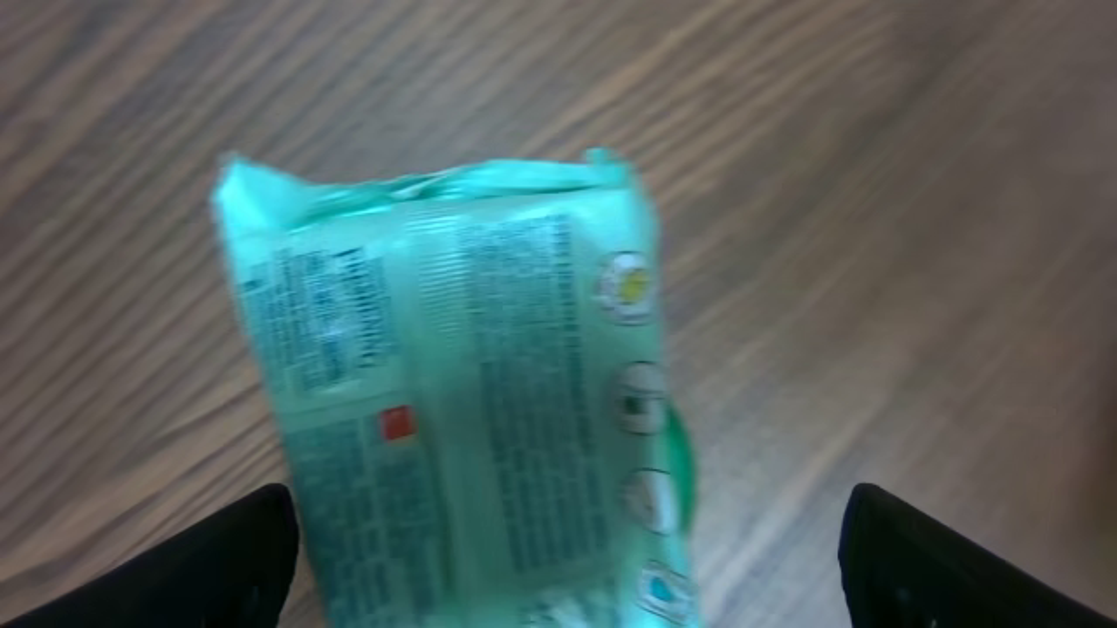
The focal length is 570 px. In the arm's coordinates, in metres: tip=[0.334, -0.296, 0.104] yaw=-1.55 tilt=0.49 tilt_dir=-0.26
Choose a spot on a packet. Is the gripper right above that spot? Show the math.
Packet: at (447, 302)
Spot straight below the gripper: (551, 508)
Offset right in the image ≈ -0.018 m
Offset up in the image ≈ 0.035 m
Image right, in the arm's axes = (cos(yaw), sin(yaw)) = (cos(-1.55), sin(-1.55)) = (0.021, -1.000)
Image up, in the arm's axes = (-sin(yaw), cos(yaw)) = (1.000, 0.021)
Move = offset right × image right + offset up × image up = -0.018 × (0.021, -1.000) + 0.035 × (1.000, 0.021) = (0.035, 0.019) m
Goal = tip + move = (0.334, -0.296) + (0.035, 0.019) = (0.369, -0.277) m
Length of the move = √(0.035² + 0.019²) = 0.040 m
Lined up (within 0.02 m)? 0.040 ≥ 0.02, so no
